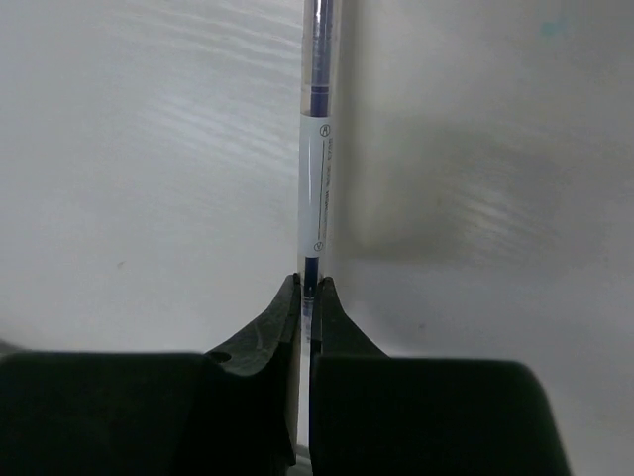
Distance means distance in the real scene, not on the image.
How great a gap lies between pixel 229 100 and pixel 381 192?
0.062m

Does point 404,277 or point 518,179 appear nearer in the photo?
point 518,179

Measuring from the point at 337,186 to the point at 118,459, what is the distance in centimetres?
12.1

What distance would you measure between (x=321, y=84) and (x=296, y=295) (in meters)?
0.063

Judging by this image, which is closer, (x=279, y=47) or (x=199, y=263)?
(x=279, y=47)

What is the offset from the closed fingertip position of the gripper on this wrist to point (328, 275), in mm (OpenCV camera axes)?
(7, -2, 18)

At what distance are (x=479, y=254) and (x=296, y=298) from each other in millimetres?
75

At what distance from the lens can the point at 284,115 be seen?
0.132 m

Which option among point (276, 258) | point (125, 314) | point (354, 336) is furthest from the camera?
point (125, 314)

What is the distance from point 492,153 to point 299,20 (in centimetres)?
7.3

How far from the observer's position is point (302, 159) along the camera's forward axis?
0.395 ft

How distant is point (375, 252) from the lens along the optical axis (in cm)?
15.6

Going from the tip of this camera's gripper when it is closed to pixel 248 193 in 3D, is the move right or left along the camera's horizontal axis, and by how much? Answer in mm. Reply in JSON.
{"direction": "left", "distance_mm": 24}

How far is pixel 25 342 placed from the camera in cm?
24.8

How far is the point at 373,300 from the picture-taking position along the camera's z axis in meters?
0.170

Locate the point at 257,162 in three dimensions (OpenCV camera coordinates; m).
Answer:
(-0.025, -0.027, 0.144)

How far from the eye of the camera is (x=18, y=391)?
0.104 ft

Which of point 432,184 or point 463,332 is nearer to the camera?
point 432,184

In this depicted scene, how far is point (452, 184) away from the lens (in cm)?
13.4

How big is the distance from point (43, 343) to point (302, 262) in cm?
21.0

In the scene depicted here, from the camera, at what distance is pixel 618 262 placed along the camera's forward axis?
5.45 inches

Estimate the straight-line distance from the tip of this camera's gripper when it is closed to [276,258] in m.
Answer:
0.025

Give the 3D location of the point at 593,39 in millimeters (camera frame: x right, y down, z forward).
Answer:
(72, -53, 104)

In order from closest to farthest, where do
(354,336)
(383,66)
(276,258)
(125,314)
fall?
(354,336)
(383,66)
(276,258)
(125,314)

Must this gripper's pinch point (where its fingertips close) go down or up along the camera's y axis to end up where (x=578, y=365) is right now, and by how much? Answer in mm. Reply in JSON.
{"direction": "down", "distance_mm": 38}

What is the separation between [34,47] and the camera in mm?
135

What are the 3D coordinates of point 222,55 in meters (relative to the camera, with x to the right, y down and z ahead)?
(-0.033, -0.058, 0.124)
